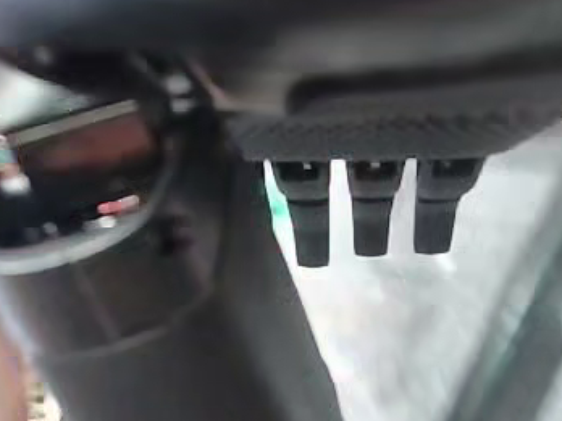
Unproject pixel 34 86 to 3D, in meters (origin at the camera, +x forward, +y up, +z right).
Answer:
(0.055, 0.012, -0.025)

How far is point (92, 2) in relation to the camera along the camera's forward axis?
0.049 m

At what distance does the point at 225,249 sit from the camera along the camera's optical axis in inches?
2.53

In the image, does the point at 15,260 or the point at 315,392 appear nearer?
the point at 15,260

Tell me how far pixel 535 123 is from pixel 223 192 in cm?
3.9

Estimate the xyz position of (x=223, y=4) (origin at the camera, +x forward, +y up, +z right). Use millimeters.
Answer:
(48, 18, -5)

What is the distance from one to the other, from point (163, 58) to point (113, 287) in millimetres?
26

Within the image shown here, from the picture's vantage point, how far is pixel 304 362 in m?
0.079

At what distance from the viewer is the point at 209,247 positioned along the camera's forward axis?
62 mm

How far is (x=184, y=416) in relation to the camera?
0.224 feet

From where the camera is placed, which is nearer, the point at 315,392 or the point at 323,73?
the point at 323,73

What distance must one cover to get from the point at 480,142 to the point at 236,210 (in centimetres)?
3.3

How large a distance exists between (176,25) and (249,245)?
0.029 metres

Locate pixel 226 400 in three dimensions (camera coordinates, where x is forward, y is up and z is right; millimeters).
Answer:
(69, -28, -8)

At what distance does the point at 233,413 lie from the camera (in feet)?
0.232

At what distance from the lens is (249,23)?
49 millimetres

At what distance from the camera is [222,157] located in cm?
6.4

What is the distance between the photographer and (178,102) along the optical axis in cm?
5.8

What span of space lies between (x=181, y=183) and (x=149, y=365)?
0.081 ft
